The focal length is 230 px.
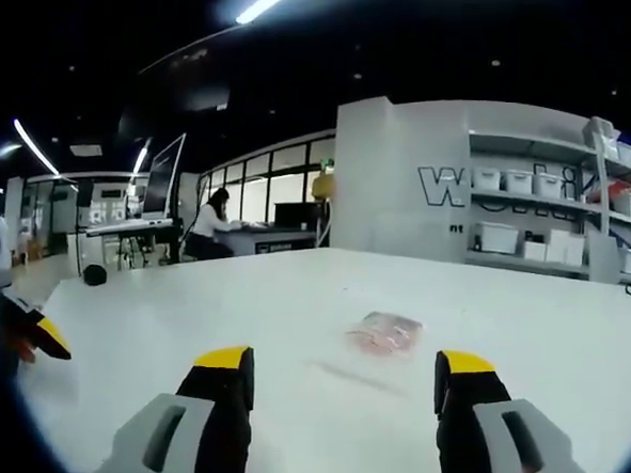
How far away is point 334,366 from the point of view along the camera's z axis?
0.20 meters

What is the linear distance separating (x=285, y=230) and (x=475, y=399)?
2.70 m

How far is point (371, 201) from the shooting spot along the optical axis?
8.851 feet

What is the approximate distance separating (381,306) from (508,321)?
0.23 metres

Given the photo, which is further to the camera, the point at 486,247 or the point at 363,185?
the point at 363,185

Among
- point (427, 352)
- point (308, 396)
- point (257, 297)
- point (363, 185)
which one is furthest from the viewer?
point (363, 185)

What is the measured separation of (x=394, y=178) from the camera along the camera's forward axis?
2537 millimetres

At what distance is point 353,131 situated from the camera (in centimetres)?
277.3

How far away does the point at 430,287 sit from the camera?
1.546 ft

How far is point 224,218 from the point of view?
2615 millimetres

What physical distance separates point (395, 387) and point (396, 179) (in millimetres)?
2675

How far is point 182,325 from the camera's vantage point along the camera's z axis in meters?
0.26

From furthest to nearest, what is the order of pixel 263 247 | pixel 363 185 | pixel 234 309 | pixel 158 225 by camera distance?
pixel 363 185, pixel 263 247, pixel 158 225, pixel 234 309

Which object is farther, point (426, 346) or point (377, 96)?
point (377, 96)

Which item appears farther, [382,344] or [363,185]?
[363,185]

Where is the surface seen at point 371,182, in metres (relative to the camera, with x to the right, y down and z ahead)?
(0.673, -0.678, 2.687)

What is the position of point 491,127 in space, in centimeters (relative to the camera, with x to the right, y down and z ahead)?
(204.6, -137.0, 187.4)

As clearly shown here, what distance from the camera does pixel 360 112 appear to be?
271.3 centimetres

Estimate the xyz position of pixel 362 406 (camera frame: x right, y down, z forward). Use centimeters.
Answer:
(3.4, 13.3, 13.9)

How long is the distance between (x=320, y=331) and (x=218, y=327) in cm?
13.9

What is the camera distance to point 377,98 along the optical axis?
256.6 cm

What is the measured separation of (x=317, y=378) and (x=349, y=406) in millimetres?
45

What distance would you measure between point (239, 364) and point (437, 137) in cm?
299.3
